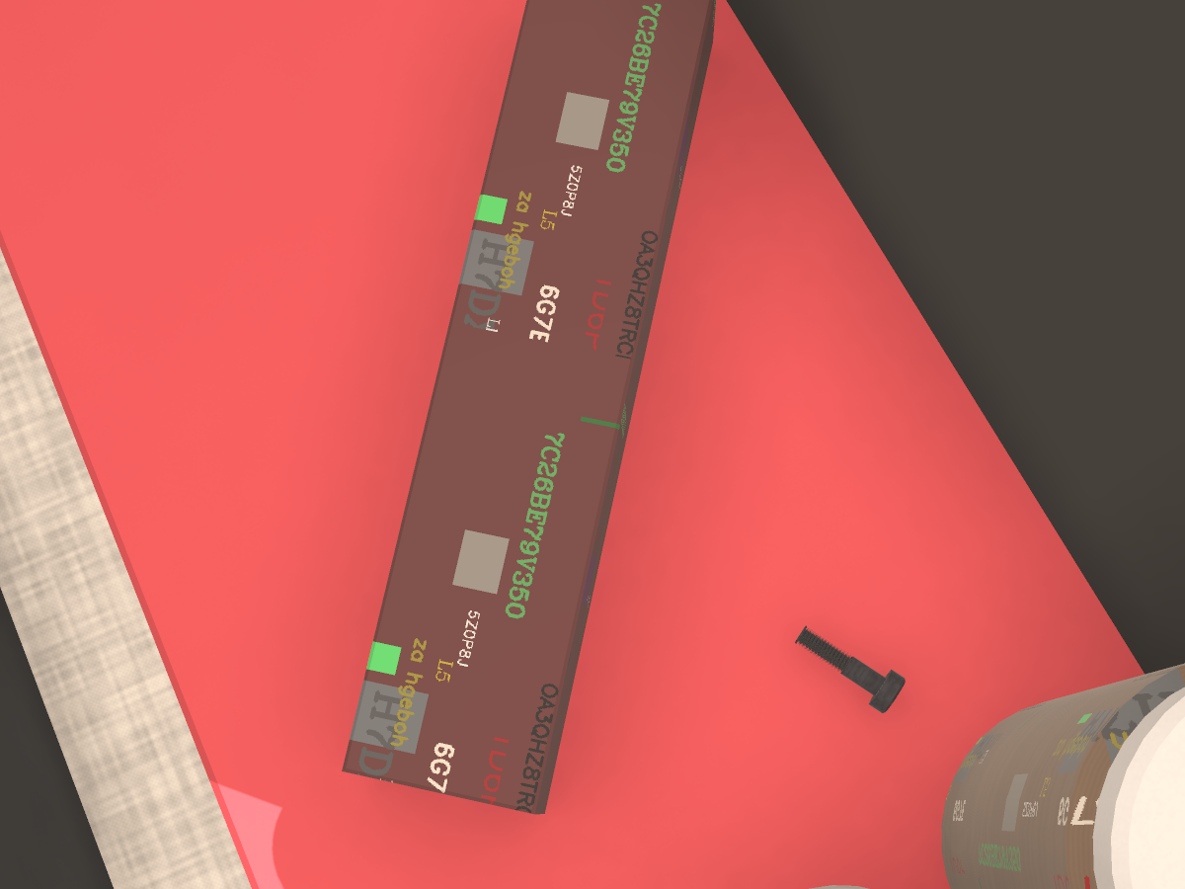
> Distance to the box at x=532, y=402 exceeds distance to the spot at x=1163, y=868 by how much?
~5.3 inches.
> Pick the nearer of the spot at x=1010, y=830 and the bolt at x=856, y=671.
The spot at x=1010, y=830.
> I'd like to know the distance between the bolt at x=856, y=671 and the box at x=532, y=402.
~3.7 inches.
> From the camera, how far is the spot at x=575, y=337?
~15.5 inches.
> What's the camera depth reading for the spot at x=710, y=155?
~17.3 inches.
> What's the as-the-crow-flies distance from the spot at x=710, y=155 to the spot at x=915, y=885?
~7.0 inches.
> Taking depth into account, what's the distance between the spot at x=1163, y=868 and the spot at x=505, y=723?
~6.2 inches.
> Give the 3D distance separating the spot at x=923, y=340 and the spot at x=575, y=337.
~3.5 inches.
